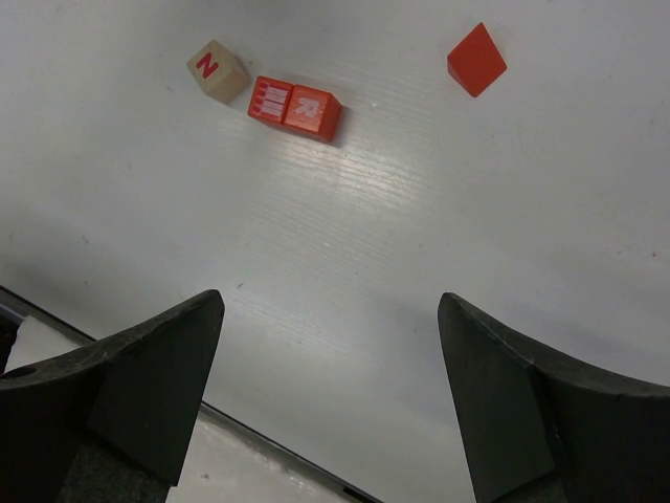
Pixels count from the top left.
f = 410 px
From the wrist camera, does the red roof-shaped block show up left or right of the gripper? right
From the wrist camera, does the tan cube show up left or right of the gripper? left
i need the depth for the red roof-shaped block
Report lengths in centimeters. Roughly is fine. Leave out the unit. 27
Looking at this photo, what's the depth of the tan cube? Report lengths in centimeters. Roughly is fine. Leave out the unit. 30
